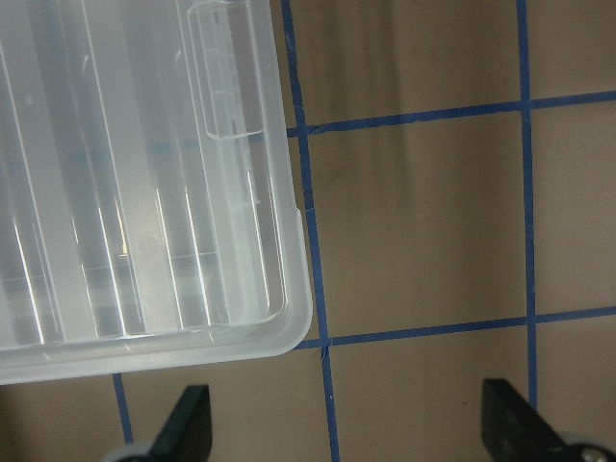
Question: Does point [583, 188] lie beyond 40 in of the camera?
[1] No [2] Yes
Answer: [1] No

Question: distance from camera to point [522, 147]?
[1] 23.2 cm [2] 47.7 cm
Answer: [2] 47.7 cm

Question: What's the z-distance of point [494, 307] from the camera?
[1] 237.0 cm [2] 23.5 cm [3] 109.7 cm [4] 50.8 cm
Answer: [4] 50.8 cm

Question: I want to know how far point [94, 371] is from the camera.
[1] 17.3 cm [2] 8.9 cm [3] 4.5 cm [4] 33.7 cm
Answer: [4] 33.7 cm

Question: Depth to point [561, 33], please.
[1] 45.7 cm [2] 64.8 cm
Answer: [1] 45.7 cm

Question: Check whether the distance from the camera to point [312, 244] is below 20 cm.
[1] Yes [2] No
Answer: [2] No

